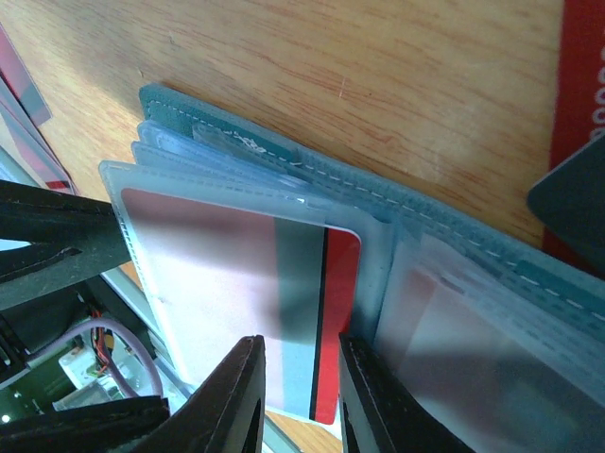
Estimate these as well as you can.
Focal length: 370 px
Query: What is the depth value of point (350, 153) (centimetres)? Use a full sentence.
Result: Along the camera's viewing axis, point (350, 153) is 7.0 centimetres out.
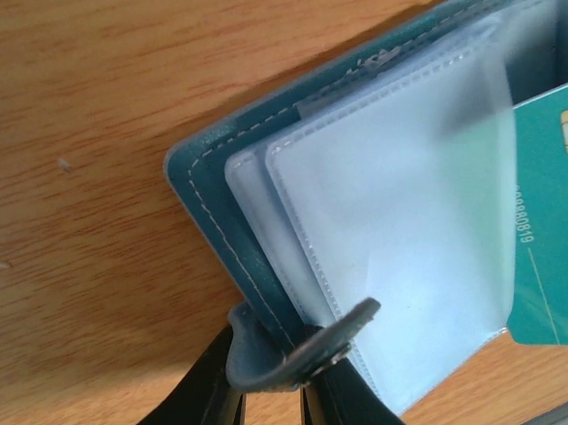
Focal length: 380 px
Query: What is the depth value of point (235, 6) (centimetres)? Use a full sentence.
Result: Along the camera's viewing axis, point (235, 6) is 6.2 centimetres out.
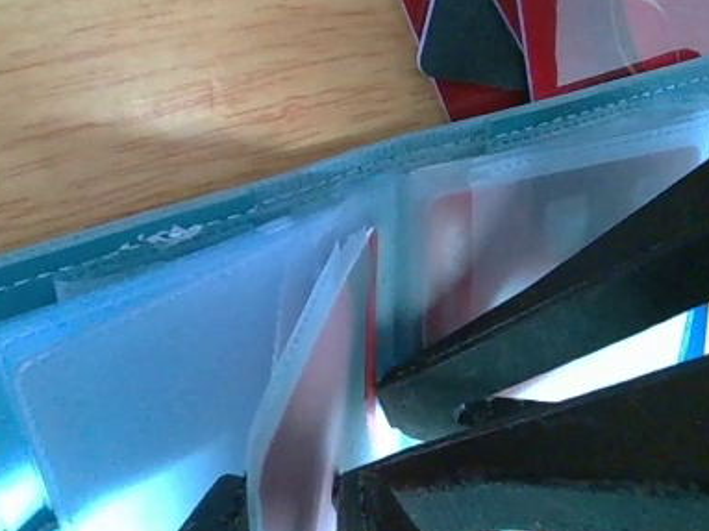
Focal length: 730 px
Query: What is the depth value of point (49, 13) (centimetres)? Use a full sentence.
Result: Along the camera's viewing axis, point (49, 13) is 8.4 centimetres out.
